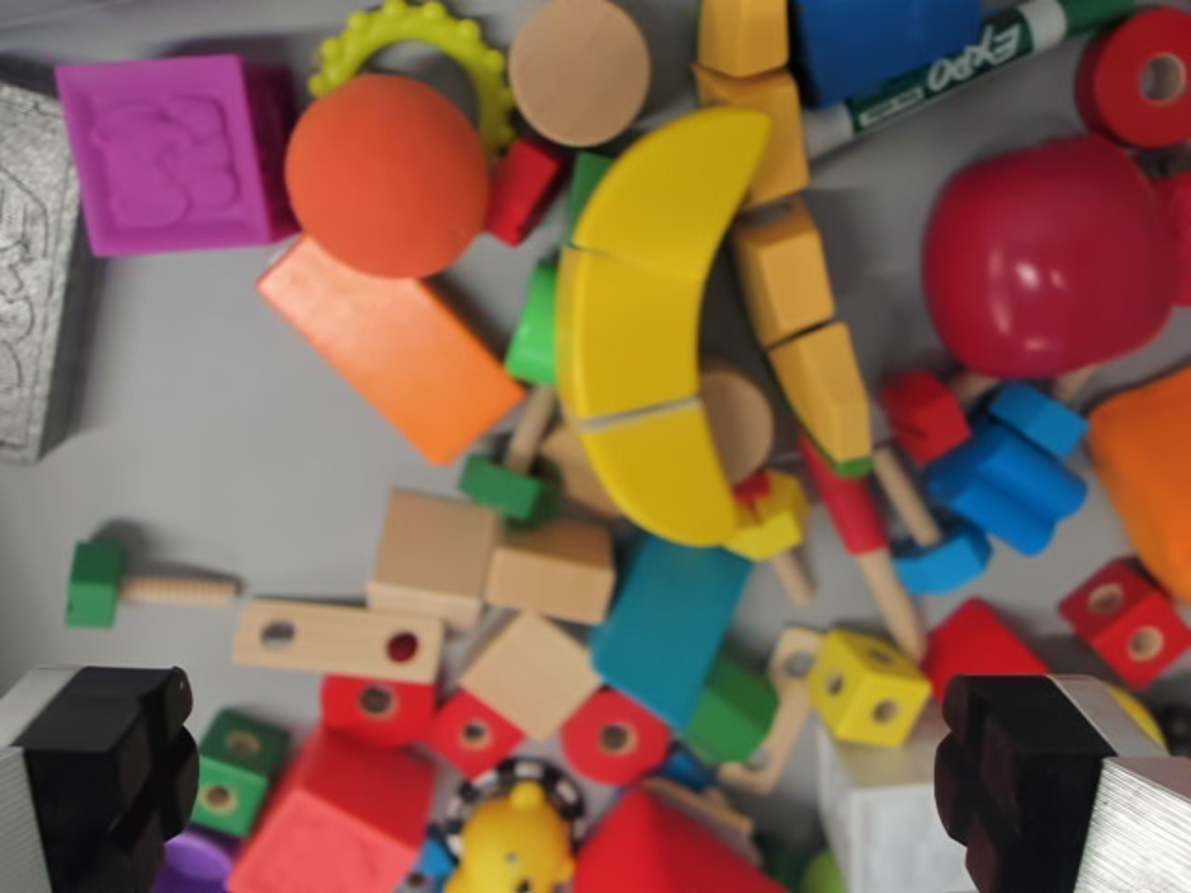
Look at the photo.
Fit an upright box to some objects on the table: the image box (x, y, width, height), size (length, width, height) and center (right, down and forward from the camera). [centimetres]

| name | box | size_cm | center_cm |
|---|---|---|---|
| purple square block | [56, 56, 242, 201] | [5.7, 5.4, 5.1] | [-12.7, -9.4, 30.8] |
| wooden strip with holes | [233, 599, 212, 84] | [8.2, 2.5, 2.1] | [-10.2, 7.6, 38.0] |

